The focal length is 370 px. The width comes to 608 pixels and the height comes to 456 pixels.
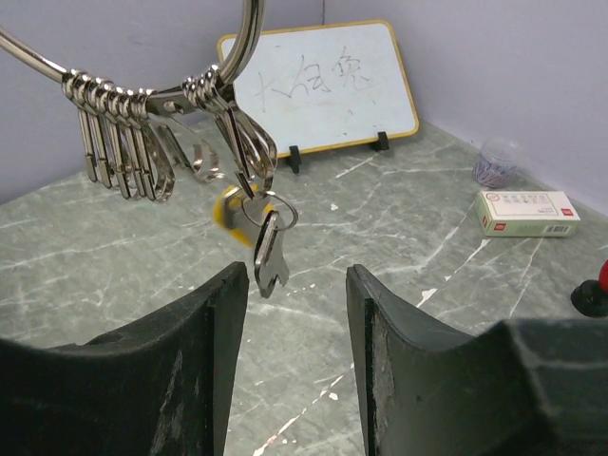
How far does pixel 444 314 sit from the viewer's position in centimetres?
41.9

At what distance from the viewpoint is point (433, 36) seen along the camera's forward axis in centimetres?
61.4

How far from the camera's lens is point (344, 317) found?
0.417 m

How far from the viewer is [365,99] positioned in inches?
24.15

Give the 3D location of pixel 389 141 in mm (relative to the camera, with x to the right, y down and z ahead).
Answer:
(136, -145, 643)

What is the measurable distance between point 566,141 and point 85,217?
69.7 cm

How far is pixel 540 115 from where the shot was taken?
1.798 ft

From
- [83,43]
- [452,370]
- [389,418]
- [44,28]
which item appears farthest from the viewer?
[83,43]

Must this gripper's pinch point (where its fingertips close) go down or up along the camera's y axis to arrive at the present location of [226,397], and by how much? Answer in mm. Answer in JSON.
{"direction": "down", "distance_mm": 37}

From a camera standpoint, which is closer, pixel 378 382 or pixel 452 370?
pixel 452 370

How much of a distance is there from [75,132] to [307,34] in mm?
399

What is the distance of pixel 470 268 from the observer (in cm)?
46.3

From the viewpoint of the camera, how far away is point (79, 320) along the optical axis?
16.33 inches

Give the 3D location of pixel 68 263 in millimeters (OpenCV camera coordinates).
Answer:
(-306, 48, 468)

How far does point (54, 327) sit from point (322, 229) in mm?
333

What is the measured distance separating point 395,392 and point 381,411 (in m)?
0.017

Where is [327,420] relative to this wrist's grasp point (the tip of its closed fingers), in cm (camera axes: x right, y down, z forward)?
(1.8, 16.5, 19.6)

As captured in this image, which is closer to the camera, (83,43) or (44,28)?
(44,28)

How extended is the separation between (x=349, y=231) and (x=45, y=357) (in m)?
0.470

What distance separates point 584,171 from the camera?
53.8 centimetres

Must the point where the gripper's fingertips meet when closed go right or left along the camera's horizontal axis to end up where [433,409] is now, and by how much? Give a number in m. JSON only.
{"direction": "right", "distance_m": 0.021}

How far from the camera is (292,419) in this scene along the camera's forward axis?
347 millimetres

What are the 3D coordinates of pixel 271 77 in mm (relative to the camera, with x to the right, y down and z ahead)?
(-63, -234, 590)

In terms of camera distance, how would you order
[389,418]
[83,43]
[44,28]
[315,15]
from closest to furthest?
[389,418] < [44,28] < [83,43] < [315,15]

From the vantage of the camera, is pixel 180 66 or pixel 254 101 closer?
pixel 254 101

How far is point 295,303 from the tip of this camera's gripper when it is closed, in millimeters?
290

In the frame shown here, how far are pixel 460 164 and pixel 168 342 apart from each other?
60.3cm
